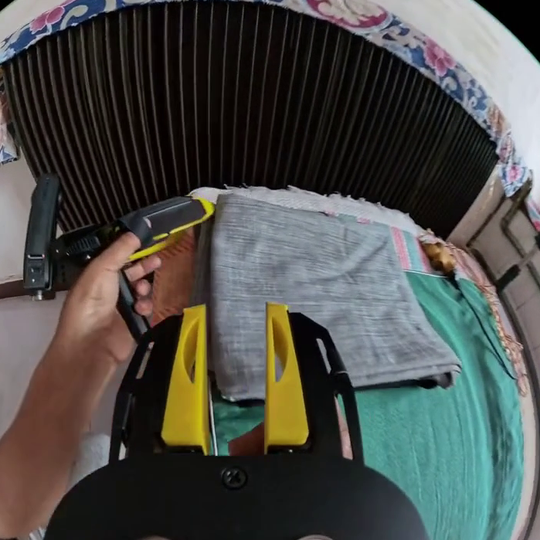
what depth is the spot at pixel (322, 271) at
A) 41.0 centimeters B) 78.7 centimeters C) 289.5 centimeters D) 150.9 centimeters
A
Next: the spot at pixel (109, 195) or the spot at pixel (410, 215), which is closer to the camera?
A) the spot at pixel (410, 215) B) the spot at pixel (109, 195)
B
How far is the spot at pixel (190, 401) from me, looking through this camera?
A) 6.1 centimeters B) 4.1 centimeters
A
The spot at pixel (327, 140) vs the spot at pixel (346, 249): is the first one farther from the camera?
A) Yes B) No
A
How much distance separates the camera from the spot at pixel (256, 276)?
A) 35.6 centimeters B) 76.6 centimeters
A
